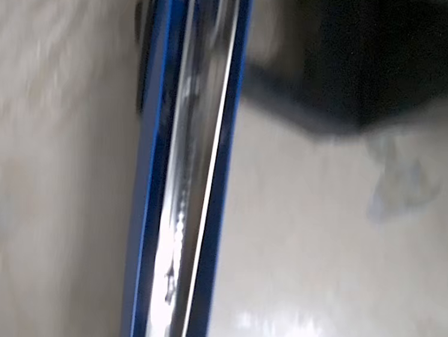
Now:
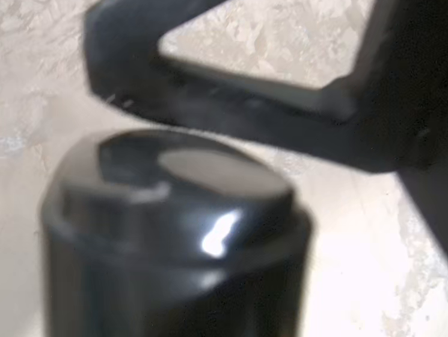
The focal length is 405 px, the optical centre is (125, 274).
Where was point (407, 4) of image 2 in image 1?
moved
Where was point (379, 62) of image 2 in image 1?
moved
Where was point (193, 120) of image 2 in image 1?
moved
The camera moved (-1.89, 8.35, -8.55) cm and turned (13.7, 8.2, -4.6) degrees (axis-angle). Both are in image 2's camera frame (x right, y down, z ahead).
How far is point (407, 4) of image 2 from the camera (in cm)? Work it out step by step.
Same point in image 1: it moved, so can't triangulate
Depth by eye ~ 7.5 cm
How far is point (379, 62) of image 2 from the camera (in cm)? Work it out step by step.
Same point in image 1: it moved, so can't triangulate
Depth by eye ~ 8.3 cm
